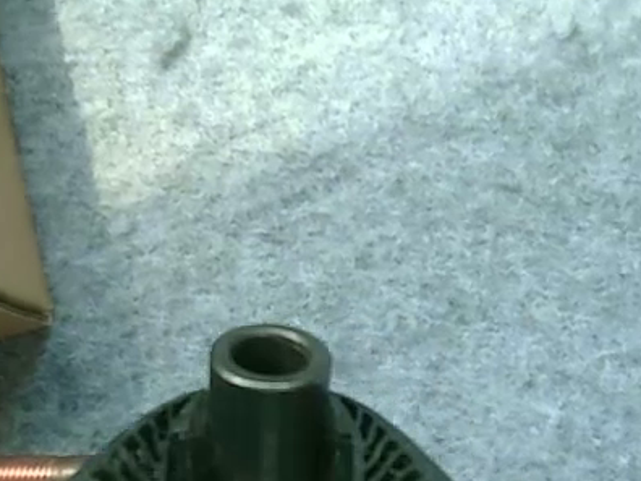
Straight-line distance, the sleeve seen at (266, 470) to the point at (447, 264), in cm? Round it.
8 cm

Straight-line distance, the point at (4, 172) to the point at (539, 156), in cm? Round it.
13 cm

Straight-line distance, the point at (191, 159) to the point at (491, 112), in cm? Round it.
8 cm

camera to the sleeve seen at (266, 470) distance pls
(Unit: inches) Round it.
4 in

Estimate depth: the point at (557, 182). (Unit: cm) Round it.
18 cm

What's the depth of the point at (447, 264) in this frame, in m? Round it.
0.18 m

